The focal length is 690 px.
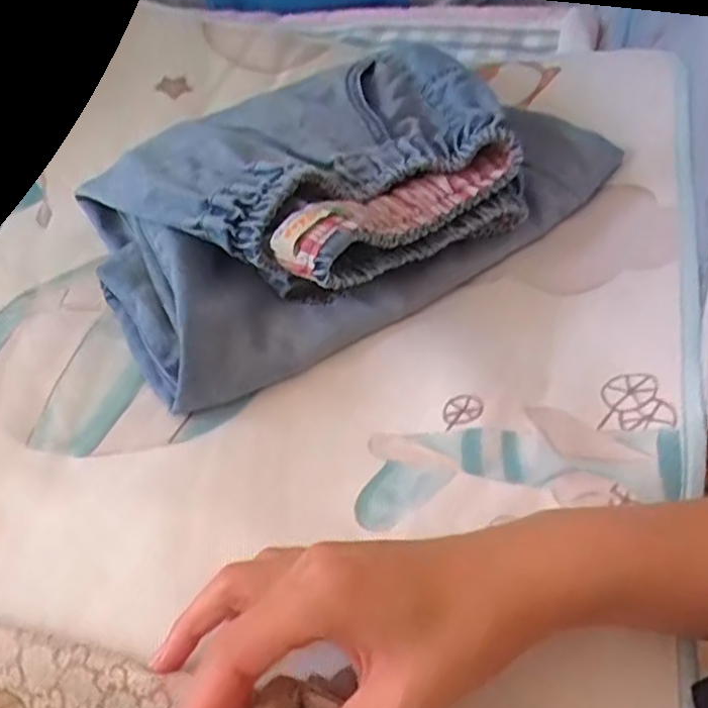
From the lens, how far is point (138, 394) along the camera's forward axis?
1.226 feet

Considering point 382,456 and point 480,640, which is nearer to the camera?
point 480,640

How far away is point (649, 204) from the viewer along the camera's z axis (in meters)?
0.412

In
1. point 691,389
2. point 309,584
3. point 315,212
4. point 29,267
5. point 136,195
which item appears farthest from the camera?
point 29,267

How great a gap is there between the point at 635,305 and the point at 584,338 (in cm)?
3.1

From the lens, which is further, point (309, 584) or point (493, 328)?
point (493, 328)

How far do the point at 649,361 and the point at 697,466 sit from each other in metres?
0.055

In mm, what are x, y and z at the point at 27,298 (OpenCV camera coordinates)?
(-206, -35, 434)

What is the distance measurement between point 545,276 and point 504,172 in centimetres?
6.5

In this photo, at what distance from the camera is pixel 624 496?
0.307 m

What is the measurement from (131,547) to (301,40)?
447mm

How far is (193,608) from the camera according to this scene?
0.885 ft

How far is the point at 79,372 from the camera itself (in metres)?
0.387

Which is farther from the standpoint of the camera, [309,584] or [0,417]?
[0,417]

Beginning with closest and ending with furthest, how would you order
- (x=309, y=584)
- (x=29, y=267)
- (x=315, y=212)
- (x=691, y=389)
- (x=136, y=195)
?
(x=309, y=584), (x=691, y=389), (x=315, y=212), (x=136, y=195), (x=29, y=267)

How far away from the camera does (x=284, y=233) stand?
0.359 m

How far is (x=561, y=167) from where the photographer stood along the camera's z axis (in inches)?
17.75

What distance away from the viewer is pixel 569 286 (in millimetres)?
402

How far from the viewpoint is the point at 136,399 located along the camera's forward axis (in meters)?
0.372

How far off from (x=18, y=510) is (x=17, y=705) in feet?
0.297

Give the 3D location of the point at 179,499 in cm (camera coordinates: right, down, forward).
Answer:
(-8.3, 6.9, 32.6)

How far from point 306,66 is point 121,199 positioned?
231 mm

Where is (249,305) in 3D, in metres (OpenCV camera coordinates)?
(-0.058, -0.027, 0.380)
